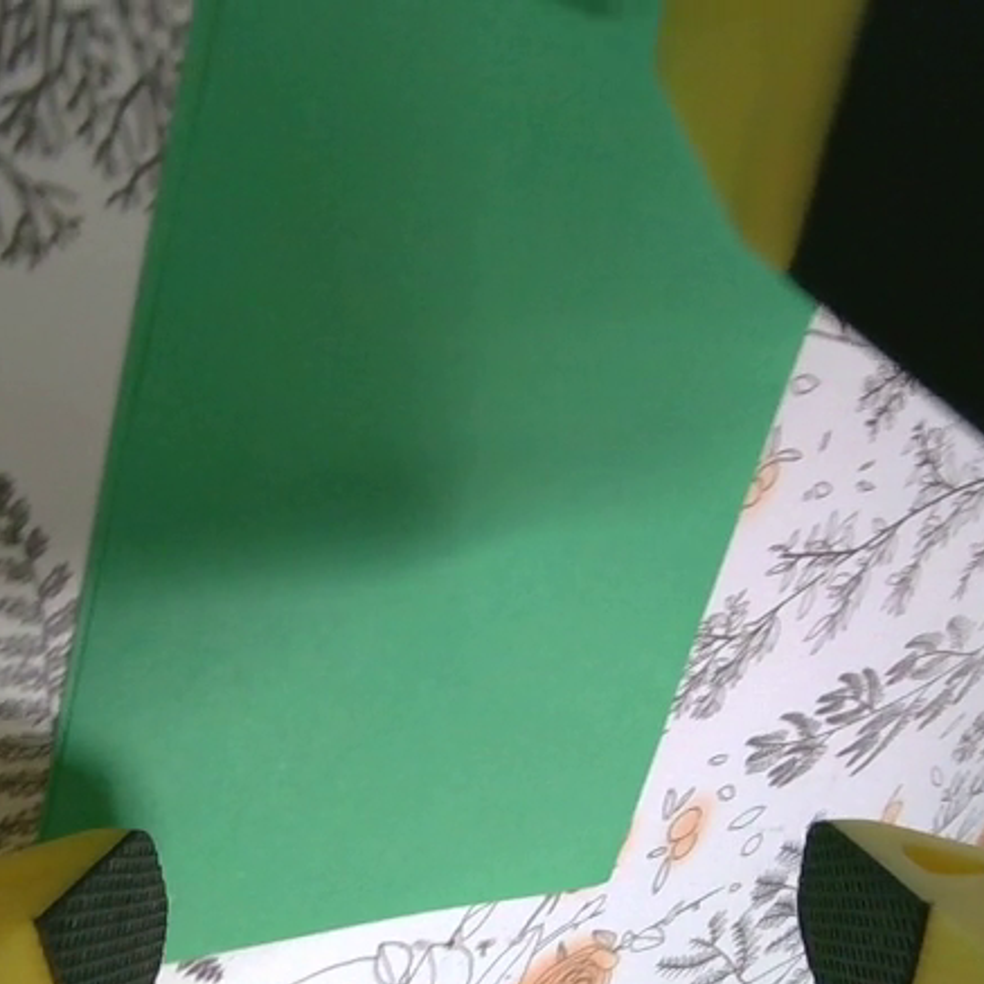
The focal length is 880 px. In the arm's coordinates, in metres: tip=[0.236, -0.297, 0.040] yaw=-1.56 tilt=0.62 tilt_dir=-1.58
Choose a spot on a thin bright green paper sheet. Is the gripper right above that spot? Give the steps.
Thin bright green paper sheet: pixel (462, 350)
Where the gripper would land: (358, 736)
Offset right in the image ≈ 0.018 m
Offset up in the image ≈ 0.048 m
Image right, in the arm's axes = (cos(yaw), sin(yaw)) = (cos(-1.56), sin(-1.56)) = (0.011, -1.000)
Image up, in the arm's axes = (-sin(yaw), cos(yaw)) = (1.000, 0.011)
Move = offset right * image right + offset up * image up = 0.018 * (0.011, -1.000) + 0.048 * (1.000, 0.011) = (0.048, -0.017) m
Goal = tip + move = (0.236, -0.297) + (0.048, -0.017) = (0.284, -0.314) m
Distance to move = sqrt(0.048^2 + (-0.017)^2) = 0.051 m
Lined up (within 0.02 m)? 0.051 >= 0.02, so no
